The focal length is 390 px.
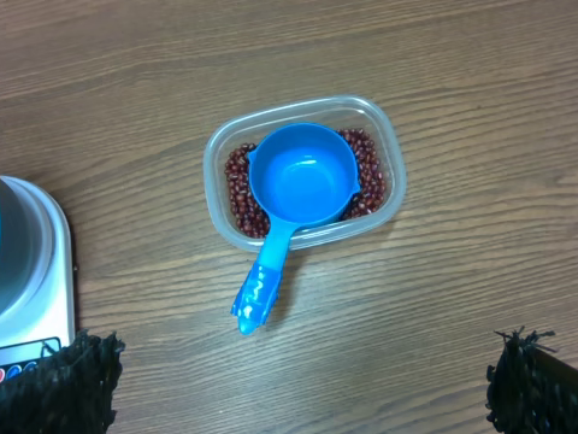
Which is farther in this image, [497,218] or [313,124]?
[497,218]

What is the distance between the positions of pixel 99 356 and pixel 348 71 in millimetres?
389

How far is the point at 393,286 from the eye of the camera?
1.177 feet

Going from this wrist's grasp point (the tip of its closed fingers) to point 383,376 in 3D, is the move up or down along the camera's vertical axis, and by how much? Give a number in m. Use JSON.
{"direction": "down", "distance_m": 0.107}

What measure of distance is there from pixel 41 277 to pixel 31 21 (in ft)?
1.00

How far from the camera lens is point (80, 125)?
1.384 feet

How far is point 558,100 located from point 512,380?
411 millimetres

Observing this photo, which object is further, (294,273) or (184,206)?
(184,206)

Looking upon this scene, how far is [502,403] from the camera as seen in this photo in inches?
3.57

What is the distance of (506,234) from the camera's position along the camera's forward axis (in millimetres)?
361

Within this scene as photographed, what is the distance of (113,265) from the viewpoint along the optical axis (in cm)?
38.4

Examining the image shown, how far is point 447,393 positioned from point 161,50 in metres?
0.45

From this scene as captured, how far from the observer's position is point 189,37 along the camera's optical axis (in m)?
0.44

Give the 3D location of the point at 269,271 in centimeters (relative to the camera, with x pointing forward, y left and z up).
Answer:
(29.2, 1.4, -4.1)

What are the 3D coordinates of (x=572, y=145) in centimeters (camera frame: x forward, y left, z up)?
(37.6, -28.7, 7.3)

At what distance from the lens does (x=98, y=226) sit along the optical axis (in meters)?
0.39

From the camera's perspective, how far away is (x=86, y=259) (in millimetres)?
387

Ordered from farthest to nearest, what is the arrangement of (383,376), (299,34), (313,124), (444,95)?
1. (299,34)
2. (444,95)
3. (383,376)
4. (313,124)

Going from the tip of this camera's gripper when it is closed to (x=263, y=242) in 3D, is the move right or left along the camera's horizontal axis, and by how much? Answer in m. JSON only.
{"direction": "left", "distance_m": 0.025}

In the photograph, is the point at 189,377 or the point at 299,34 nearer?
the point at 189,377

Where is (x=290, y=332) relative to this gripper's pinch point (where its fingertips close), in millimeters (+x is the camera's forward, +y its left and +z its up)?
(262, 3, -70)

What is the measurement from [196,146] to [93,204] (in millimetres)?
117

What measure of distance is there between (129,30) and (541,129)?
0.46m

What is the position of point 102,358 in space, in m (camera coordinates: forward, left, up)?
(0.090, 0.042, -0.032)

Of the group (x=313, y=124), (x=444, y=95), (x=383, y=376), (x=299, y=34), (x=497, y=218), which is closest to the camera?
(x=313, y=124)

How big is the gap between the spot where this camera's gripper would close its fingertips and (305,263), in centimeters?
27.5

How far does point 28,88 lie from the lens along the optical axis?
1.434 ft
